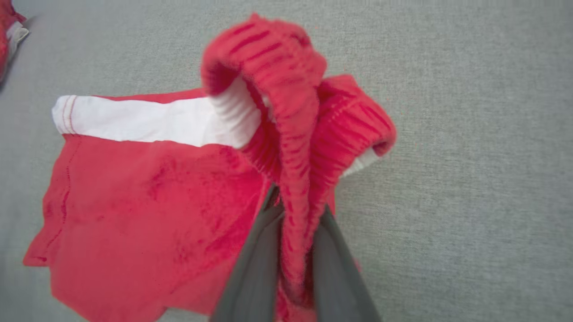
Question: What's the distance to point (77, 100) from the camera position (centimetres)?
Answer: Around 18.8 centimetres.

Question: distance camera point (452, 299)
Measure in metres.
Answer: Maybe 0.116 metres.

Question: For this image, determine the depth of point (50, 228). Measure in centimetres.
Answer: About 17.9 centimetres.

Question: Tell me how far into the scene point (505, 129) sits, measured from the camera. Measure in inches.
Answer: It's about 5.2 inches away.

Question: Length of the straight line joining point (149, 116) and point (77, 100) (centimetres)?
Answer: I'd say 7.8 centimetres.

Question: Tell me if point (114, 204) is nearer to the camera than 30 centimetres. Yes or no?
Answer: yes

